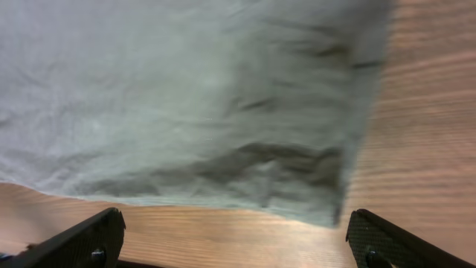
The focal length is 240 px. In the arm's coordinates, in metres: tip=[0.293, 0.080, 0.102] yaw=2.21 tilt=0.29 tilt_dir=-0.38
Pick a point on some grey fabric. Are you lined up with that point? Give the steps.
Grey fabric: at (182, 101)
Spot straight below the gripper: (271, 102)
Offset right in the image ≈ -0.075 m
Offset up in the image ≈ -0.009 m
Image right, in the arm's axes = (cos(yaw), sin(yaw)) = (cos(2.21), sin(2.21)) = (-0.597, 0.803)
Image up, in the arm's axes = (-sin(yaw), cos(yaw)) = (-0.803, -0.597)
Move = offset right * image right + offset up * image up = -0.075 * (-0.597, 0.803) + (-0.009) * (-0.803, -0.597) = (0.052, -0.055) m
Goal = tip + move = (0.293, 0.080) + (0.052, -0.055) = (0.345, 0.025) m
Distance to move = sqrt(0.052^2 + (-0.055)^2) = 0.076 m
Lined up (within 0.02 m)? 0.076 >= 0.02, so no
